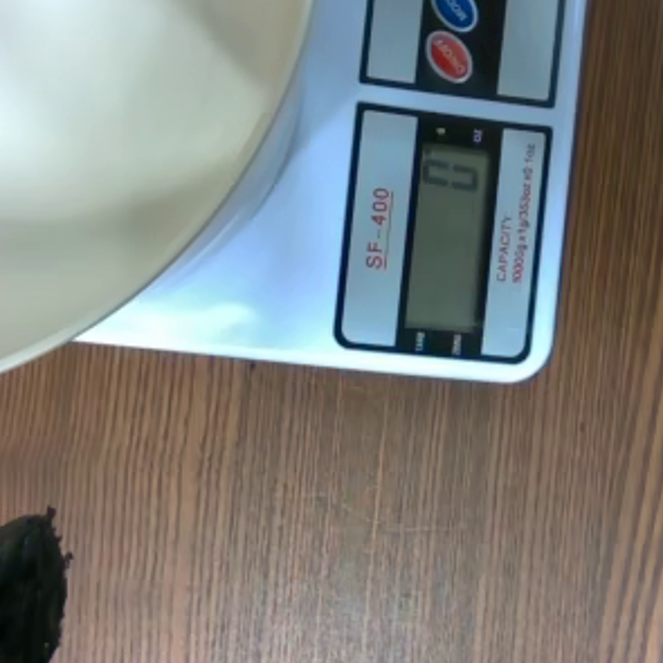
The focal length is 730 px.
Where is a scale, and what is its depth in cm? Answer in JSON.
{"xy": [385, 270], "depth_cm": 20.2}
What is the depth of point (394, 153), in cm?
20.1
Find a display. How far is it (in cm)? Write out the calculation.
Position in the image: (450, 214)
Endpoints: (442, 328), (455, 147)
Apparent size = sqrt((455 - 442)**2 + (328 - 147)**2) = 181 px
Real size ~ 5.1 cm
Depth = focal length * real size / apparent size = 730 * 5.1 / 181 = 20.6 cm
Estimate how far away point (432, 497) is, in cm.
22.5
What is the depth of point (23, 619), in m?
0.086
